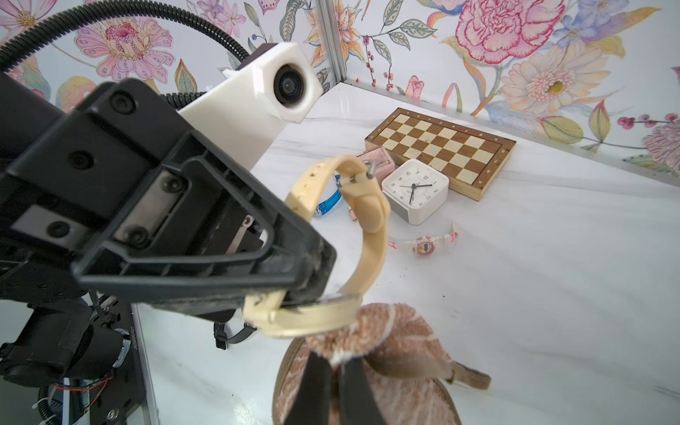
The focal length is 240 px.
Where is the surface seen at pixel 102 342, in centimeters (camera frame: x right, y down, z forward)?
(-33.4, 18.9, 34.6)

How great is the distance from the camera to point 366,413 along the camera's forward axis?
0.188ft

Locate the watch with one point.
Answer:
(373,227)

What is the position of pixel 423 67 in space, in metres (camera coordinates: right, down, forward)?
(0.221, -0.306, 0.573)

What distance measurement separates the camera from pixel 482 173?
0.387m

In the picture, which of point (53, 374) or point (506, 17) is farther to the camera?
point (506, 17)

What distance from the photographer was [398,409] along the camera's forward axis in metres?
0.082

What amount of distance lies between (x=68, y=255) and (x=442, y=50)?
639 mm

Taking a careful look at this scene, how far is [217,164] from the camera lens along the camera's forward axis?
88mm

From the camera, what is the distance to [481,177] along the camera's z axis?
1.256ft

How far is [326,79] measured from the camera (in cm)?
79.5

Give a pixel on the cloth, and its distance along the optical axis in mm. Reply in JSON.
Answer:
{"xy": [386, 342], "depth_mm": 82}

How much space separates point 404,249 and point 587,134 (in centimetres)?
37.7

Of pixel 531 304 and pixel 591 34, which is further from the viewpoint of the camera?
pixel 591 34

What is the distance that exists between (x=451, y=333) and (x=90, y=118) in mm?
360

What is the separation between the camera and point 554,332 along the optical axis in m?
0.270

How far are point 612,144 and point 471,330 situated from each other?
1.284ft

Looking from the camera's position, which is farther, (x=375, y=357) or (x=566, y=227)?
(x=566, y=227)

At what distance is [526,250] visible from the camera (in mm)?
328
